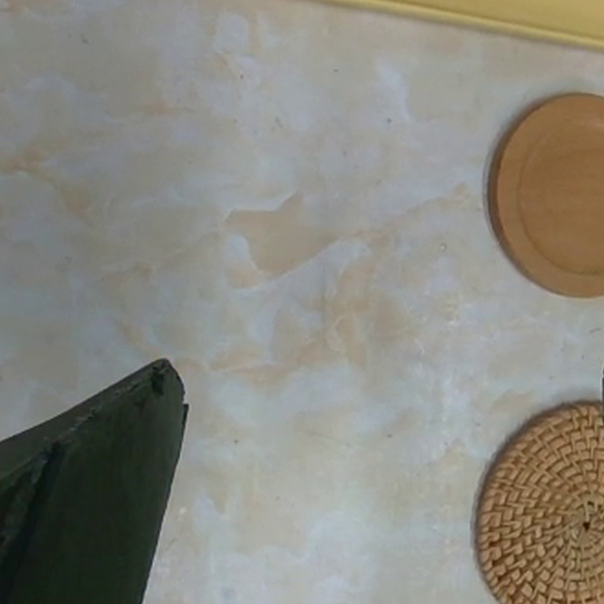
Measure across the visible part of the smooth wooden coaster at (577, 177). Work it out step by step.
Real size ≈ 8.9 cm
Opposite edges: (580, 94), (580, 296)
Size in pixels = 296 - 94 = 202 px
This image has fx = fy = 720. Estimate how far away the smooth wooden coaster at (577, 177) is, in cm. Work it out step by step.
Distance = focal length · real size / size in pixels = 720 · 8.9 / 202 = 31.7 cm
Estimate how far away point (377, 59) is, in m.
0.292
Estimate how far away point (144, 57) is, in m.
0.265
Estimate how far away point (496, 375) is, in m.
0.313
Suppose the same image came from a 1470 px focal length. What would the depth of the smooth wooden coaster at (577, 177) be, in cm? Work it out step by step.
Distance = focal length · real size / size in pixels = 1470 · 8.9 / 202 = 64.8 cm
